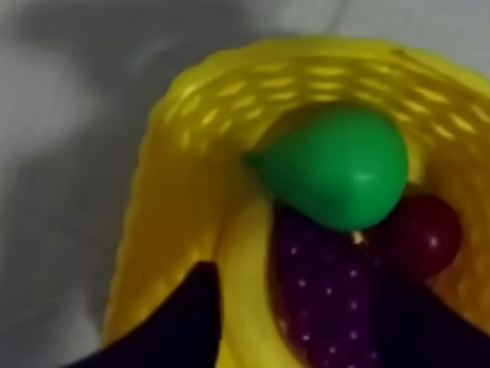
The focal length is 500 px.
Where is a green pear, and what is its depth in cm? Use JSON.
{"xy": [341, 163], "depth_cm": 26.3}
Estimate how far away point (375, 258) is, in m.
0.279
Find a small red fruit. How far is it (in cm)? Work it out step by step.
Location: (426, 234)
Opposite edges: (392, 263), (451, 207)
Apparent size = √((451 − 392)² + (263 − 207)²) = 81 px
Actual size ≈ 4.7 cm
Distance from the camera = focal length × actual size ÷ apparent size = 500 × 4.7 ÷ 81 = 29.0 cm
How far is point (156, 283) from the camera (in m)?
0.237
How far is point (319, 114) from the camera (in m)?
0.274
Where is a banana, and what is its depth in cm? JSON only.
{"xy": [244, 286], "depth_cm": 28.6}
